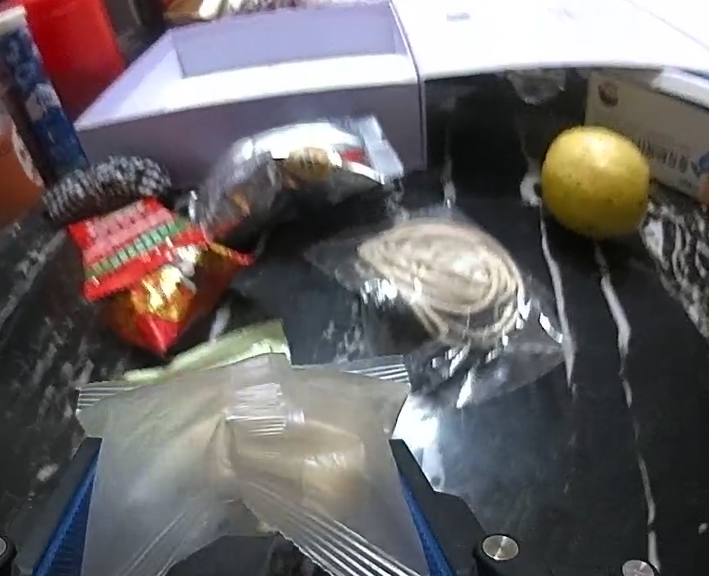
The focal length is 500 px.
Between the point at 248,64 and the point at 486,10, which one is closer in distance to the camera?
the point at 486,10

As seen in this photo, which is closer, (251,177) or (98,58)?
(251,177)

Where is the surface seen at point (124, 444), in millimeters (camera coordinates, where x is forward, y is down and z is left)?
(93, 33, 47)

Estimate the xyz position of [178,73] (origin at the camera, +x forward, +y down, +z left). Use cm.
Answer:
(45.6, -22.2, 16.9)

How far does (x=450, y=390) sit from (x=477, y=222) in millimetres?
107

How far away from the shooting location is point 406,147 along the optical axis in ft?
0.962

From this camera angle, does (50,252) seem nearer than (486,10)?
Yes

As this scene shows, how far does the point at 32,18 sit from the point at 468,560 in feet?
1.415

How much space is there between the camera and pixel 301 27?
434 mm

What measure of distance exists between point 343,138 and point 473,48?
113mm

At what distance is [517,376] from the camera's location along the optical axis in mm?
192

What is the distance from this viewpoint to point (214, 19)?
0.456m

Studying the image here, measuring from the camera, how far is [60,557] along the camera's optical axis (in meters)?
0.065

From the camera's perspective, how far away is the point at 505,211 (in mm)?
268

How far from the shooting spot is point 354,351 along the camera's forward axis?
0.207 metres

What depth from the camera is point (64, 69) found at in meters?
0.334

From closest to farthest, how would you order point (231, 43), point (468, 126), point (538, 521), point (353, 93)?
point (538, 521) < point (353, 93) < point (468, 126) < point (231, 43)

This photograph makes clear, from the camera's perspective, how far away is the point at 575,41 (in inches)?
10.86

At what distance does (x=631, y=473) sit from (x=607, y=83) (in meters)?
0.228

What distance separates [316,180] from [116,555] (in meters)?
0.194

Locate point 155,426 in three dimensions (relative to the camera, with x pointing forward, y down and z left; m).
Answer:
(0.095, 0.029, 0.041)

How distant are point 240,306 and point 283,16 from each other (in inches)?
13.09

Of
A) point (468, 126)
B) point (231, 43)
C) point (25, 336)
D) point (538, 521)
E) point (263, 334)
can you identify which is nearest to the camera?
point (538, 521)
